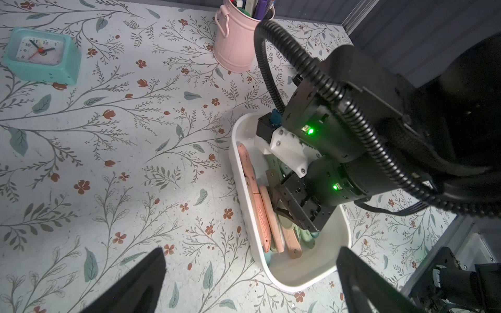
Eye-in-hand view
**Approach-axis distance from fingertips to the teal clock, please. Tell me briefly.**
The teal clock is 20.8 cm ahead.

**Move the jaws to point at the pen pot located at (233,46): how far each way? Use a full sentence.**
Move 3.2 cm left and 11.3 cm up to align with the pen pot.

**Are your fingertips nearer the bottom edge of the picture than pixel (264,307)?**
No.

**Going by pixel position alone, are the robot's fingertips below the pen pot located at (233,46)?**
Yes.

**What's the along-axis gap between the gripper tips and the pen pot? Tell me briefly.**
Roughly 33.0 cm ahead of the tips.

